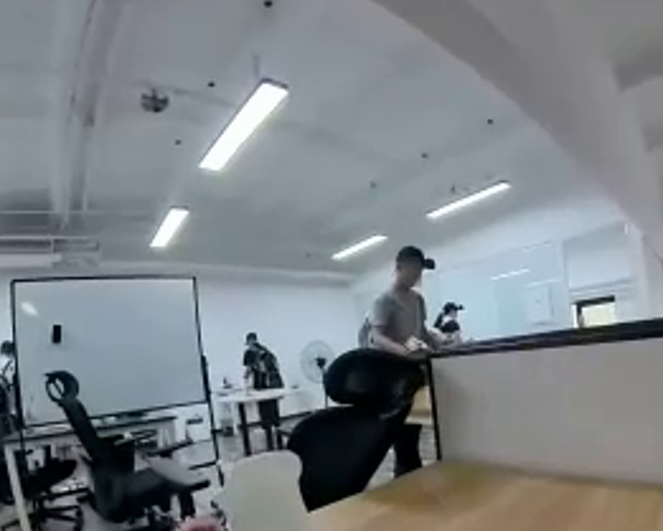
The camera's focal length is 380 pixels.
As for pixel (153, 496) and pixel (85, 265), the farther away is pixel (85, 265).
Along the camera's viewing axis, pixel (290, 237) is 22.9 feet out.
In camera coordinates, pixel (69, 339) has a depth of 7.2 feet.
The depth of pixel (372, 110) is 14.3 feet.
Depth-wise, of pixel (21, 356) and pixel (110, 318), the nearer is pixel (21, 356).
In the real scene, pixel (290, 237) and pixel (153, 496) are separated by 18.1 feet, point to point.
